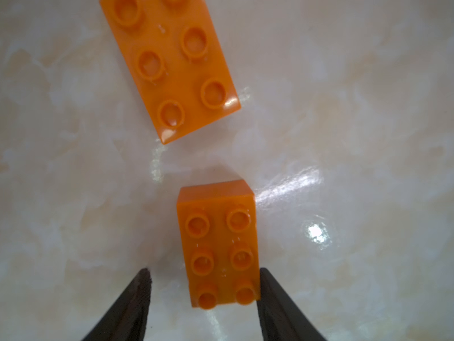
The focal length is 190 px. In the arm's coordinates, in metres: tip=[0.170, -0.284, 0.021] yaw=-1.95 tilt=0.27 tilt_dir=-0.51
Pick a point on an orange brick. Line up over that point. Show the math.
Orange brick: at (220, 244)
Where the gripper would land: (205, 277)
Error right in the picture ≈ 0.005 m
Error up in the picture ≈ 0.026 m
Picture right, in the arm's axes = (cos(yaw), sin(yaw)) = (cos(-1.95), sin(-1.95)) = (-0.370, -0.929)
Picture up, in the arm's axes = (-sin(yaw), cos(yaw)) = (0.929, -0.370)
Move = error right × picture right + error up × picture up = 0.005 × (-0.370, -0.929) + 0.026 × (0.929, -0.370) = (0.022, -0.014) m
Goal = tip + move = (0.170, -0.284) + (0.022, -0.014) = (0.192, -0.298) m
Distance to move = √(0.022² + (-0.014)²) = 0.026 m
Lined up before the move (within 0.02 m)? 0.026 ≥ 0.02, so no
